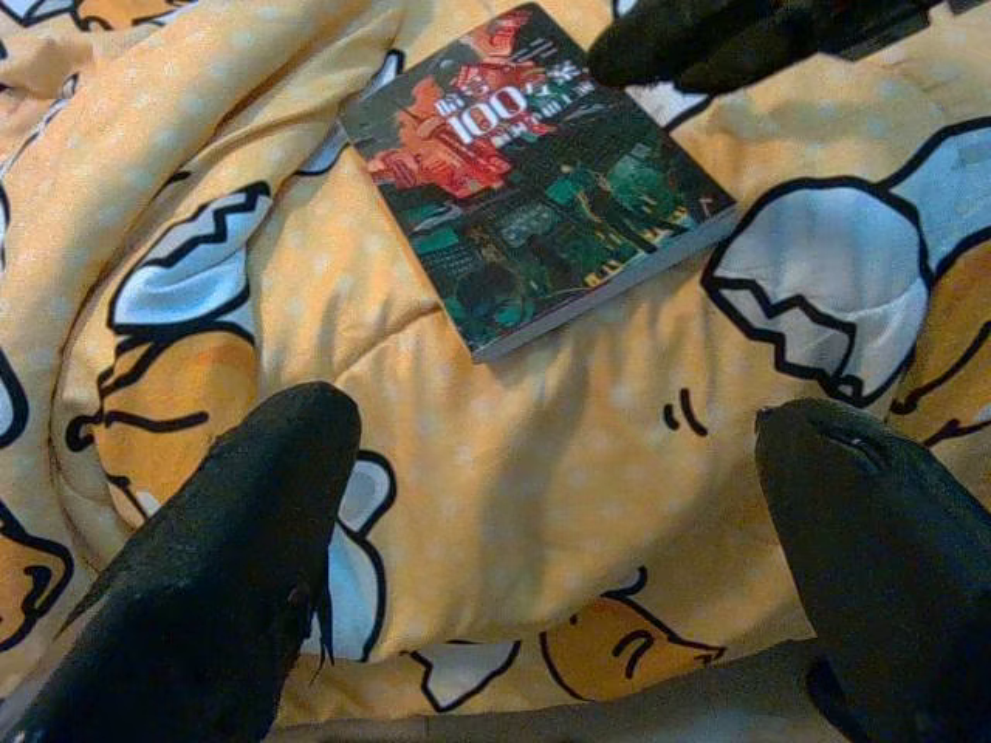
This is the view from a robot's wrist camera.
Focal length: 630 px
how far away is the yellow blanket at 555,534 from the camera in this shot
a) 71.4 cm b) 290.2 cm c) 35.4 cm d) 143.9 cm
c
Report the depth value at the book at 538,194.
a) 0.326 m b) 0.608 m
a
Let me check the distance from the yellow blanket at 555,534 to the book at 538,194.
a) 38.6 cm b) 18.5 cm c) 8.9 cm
b
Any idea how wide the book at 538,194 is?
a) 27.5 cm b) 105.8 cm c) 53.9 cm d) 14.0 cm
d
